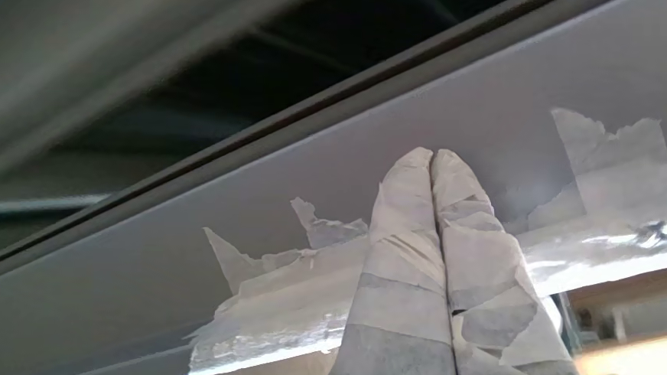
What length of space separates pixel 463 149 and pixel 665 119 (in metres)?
0.050

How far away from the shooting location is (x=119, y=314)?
0.205 m

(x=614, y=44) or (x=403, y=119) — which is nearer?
(x=614, y=44)

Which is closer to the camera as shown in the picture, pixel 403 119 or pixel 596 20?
pixel 596 20

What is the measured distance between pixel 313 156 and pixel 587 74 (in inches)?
3.04

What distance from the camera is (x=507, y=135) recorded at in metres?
0.128

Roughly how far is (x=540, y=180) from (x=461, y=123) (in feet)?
0.090

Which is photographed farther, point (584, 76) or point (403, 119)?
point (403, 119)

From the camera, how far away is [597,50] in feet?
0.374

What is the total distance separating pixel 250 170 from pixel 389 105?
0.162 feet

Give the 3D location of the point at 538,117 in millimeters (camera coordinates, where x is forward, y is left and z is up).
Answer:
(124, -52, 18)

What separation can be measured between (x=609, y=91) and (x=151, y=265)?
0.157 m

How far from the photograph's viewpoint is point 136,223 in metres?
0.185

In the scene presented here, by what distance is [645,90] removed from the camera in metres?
0.113

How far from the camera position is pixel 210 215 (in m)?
0.170

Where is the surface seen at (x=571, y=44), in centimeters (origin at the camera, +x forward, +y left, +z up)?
(11.6, -5.7, 3.5)

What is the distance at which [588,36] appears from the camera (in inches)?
4.51

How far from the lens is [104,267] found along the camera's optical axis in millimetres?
200

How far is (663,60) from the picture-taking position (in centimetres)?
11.0

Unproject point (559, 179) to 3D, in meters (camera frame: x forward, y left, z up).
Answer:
(0.134, -0.062, 0.002)

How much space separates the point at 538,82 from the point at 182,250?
126 millimetres
